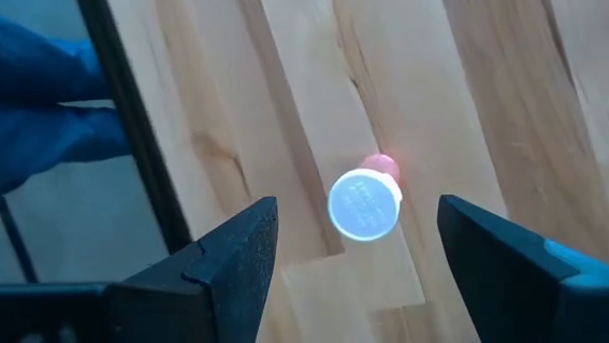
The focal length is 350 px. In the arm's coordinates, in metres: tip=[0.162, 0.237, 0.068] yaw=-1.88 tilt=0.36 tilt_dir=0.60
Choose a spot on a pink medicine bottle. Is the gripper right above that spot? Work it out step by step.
Pink medicine bottle: pixel (363, 205)
Spot straight below the gripper: (374, 195)
Offset right in the image ≈ -0.004 m
Offset up in the image ≈ -0.004 m
Image right, in the arm's axes = (cos(yaw), sin(yaw)) = (cos(-1.88), sin(-1.88)) = (-0.304, -0.953)
Image up, in the arm's axes = (-sin(yaw), cos(yaw)) = (0.953, -0.304)
Move = offset right * image right + offset up * image up = -0.004 * (-0.304, -0.953) + (-0.004) * (0.953, -0.304) = (-0.003, 0.005) m
Target = tip + move = (0.162, 0.237) + (-0.003, 0.005) = (0.159, 0.242) m
Length of the move = sqrt((-0.003)^2 + 0.005^2) = 0.006 m
Lined up (within 0.02 m)? 0.006 < 0.02, so yes
